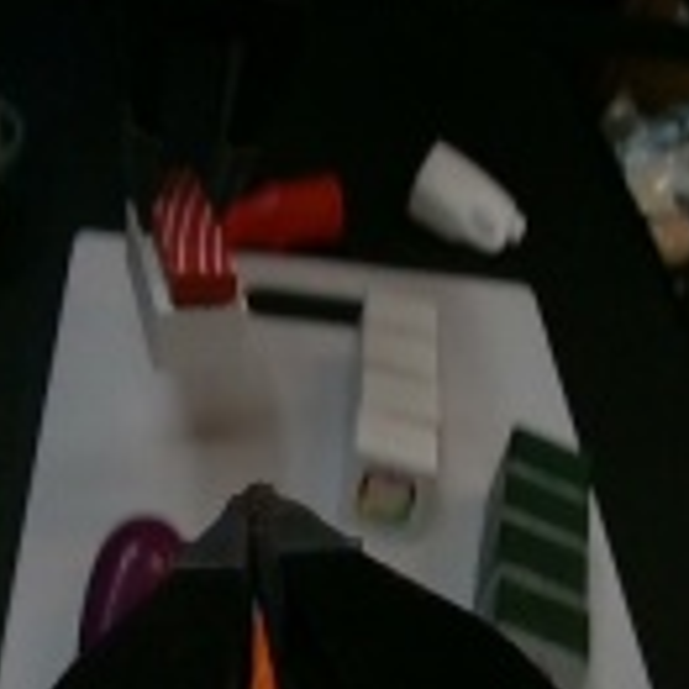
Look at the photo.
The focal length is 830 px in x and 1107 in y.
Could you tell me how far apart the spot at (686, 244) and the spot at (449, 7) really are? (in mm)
429 mm

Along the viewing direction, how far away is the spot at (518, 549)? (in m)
0.350 m

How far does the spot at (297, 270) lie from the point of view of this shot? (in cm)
49.4 cm

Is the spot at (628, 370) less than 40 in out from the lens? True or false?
True

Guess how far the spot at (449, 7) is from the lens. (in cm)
72.6 cm

